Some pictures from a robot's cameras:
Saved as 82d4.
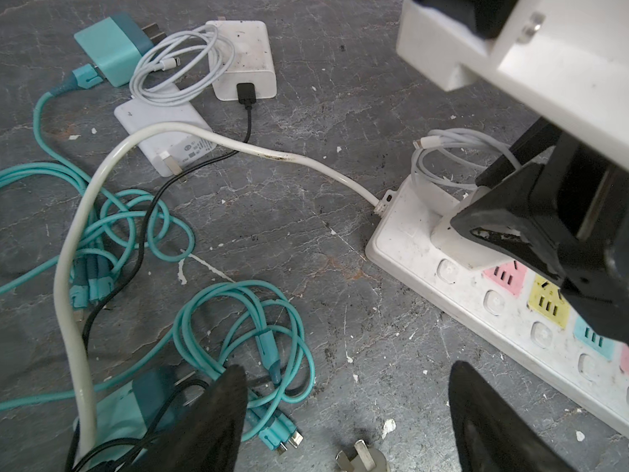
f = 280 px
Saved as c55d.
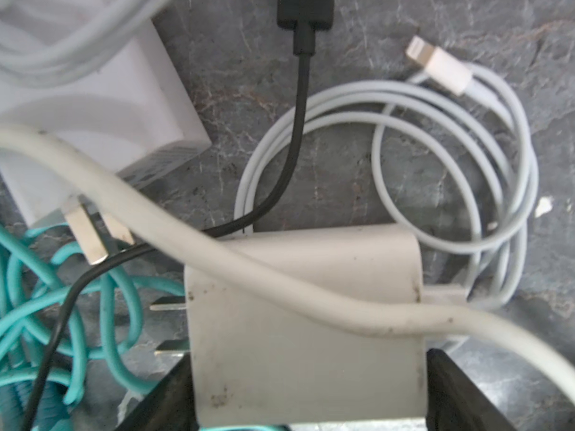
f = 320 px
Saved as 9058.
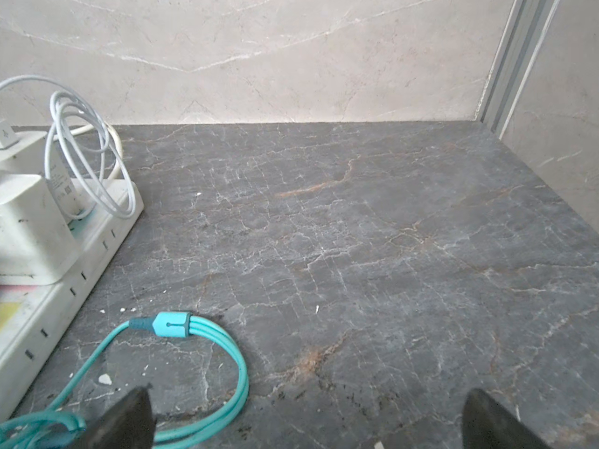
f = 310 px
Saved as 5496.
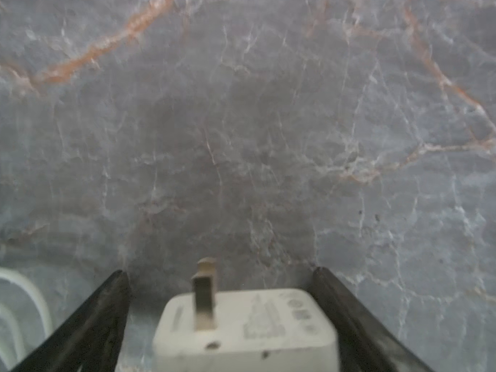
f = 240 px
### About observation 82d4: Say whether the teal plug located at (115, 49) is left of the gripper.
yep

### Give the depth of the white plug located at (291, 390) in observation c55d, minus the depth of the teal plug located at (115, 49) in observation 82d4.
-161 millimeters

